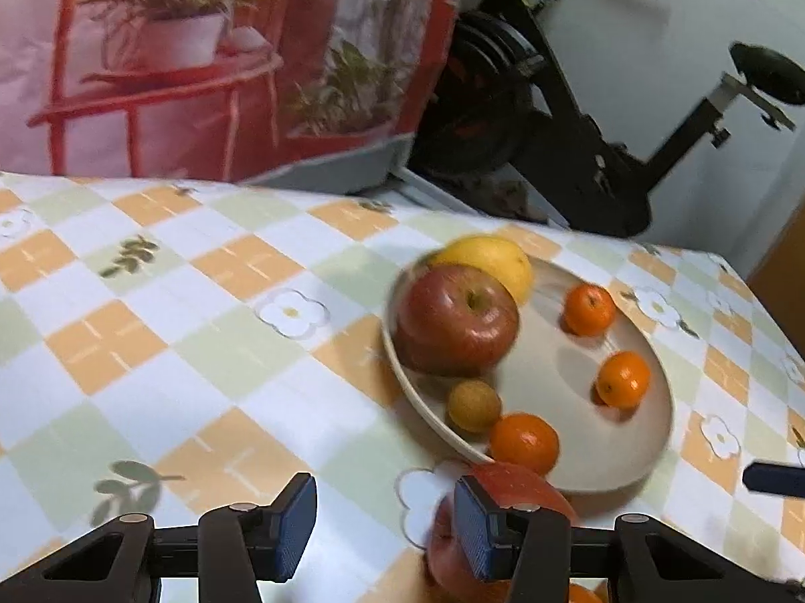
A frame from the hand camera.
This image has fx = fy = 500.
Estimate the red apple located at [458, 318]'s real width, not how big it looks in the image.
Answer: 6.5 centimetres
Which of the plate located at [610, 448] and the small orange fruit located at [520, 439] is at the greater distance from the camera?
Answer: The plate
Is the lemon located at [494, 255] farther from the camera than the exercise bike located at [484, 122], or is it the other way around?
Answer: The exercise bike
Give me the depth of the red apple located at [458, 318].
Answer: 24.5 centimetres
